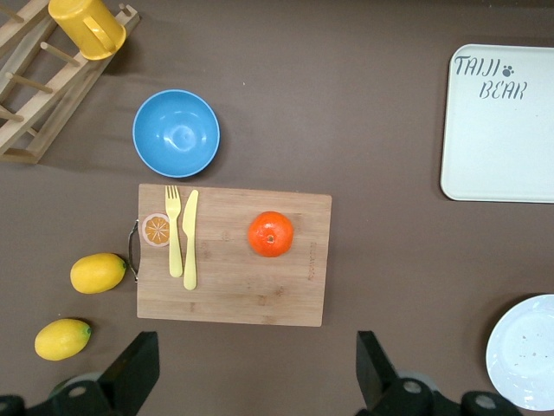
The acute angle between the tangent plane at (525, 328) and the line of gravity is 87°.
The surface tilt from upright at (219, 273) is 89°.
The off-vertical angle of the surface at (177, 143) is 85°.
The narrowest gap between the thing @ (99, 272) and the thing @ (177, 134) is 15.7 cm.
